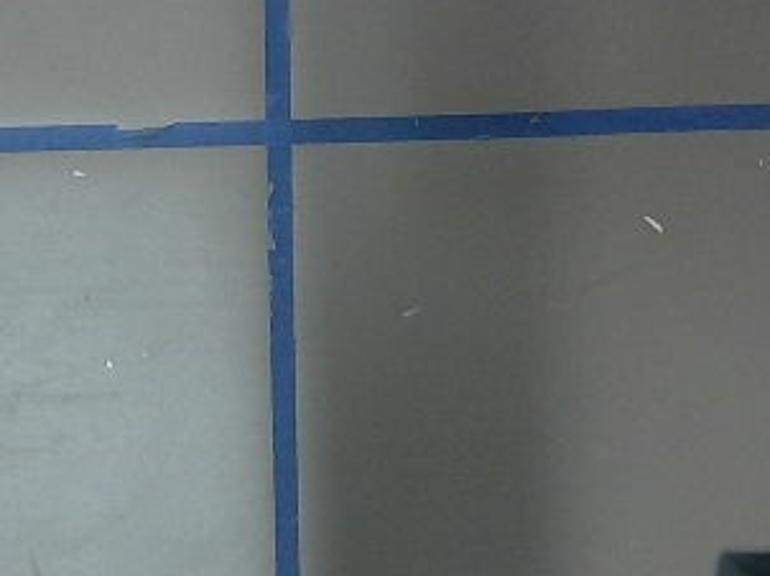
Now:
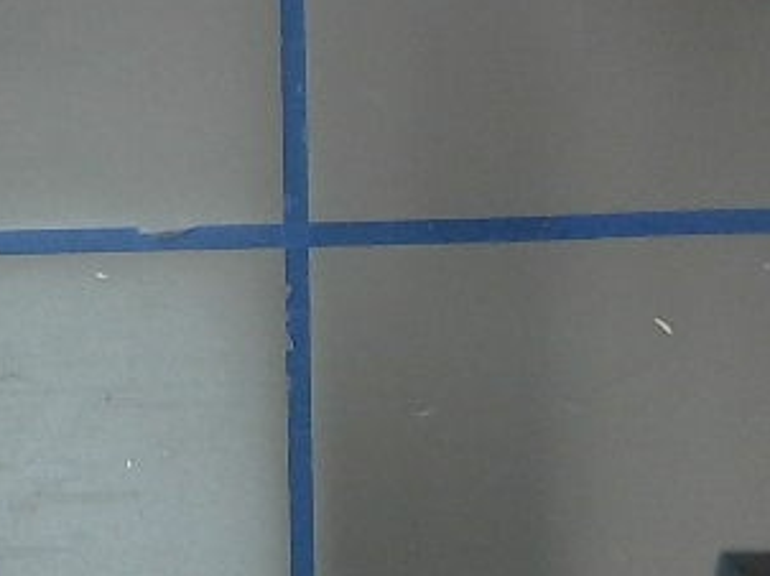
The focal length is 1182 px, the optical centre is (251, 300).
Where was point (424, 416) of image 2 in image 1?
[409, 316]
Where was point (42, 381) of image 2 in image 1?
[20, 281]
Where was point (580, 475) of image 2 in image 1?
[565, 375]
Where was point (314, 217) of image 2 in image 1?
[298, 114]
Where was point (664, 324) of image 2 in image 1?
[654, 223]
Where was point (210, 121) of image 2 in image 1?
[190, 12]
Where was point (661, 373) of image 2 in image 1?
[650, 272]
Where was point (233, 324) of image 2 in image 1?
[214, 223]
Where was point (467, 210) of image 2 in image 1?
[455, 105]
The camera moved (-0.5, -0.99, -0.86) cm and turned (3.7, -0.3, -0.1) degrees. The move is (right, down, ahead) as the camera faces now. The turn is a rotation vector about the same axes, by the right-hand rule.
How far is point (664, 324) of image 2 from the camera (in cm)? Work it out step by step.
Match in image 1: (654, 223)
Lens distortion: small
With the camera's turn undone = (654, 223) rotated by (-3.7, 0.3, 0.1) degrees = (660, 300)
Parallax in y = 300 - 324 = -24 px
Pixels from centre = 300 - 300 = 0 px
Depth = (focal length * move down - pixels from centre * move ahead) / parallax = (1182 * (-0.99) - 0 * (-0.86)) / (-24) = (-1170.18 - 0) / (-24) = -1170.18 / (-24) = 48.8 cm
